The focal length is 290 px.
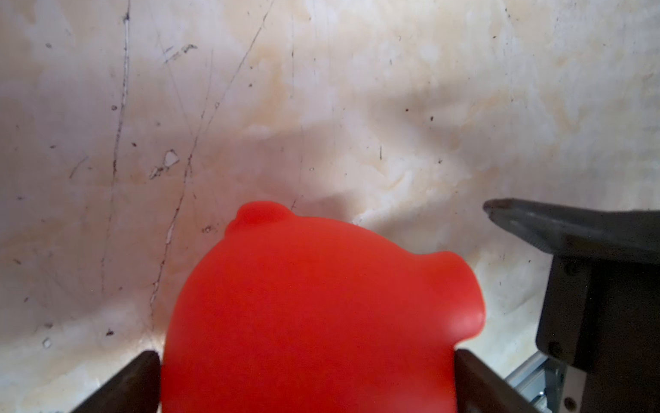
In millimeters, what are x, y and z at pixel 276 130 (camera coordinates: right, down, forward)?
(-29, -38, 152)

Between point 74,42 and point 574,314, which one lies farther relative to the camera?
point 574,314

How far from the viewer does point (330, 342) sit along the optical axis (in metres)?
0.08

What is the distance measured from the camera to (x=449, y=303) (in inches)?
3.65

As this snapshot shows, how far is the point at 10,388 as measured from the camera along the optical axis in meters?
0.11

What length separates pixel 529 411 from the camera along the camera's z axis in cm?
7.3

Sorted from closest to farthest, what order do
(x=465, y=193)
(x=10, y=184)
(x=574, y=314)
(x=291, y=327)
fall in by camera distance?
1. (x=291, y=327)
2. (x=10, y=184)
3. (x=574, y=314)
4. (x=465, y=193)

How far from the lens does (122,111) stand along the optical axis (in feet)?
0.38

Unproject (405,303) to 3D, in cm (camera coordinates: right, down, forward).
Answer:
(2.1, 2.6, 8.7)

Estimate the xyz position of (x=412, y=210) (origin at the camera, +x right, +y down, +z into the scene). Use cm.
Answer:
(5.5, 0.2, 20.5)

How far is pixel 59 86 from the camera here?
0.10 meters

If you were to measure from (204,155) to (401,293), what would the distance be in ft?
0.34

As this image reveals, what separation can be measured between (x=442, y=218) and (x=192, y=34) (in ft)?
0.62

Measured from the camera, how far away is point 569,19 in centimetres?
26.8

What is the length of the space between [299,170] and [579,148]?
29.2 cm

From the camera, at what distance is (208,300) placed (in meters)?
0.08

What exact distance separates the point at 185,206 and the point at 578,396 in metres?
0.21

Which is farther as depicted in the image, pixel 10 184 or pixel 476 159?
pixel 476 159

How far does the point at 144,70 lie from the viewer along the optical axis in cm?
11.9

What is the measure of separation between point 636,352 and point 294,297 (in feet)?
0.54

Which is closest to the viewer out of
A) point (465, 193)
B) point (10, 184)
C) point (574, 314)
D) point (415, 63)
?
point (10, 184)

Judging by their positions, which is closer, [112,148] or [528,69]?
[112,148]

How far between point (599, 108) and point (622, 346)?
0.26 meters
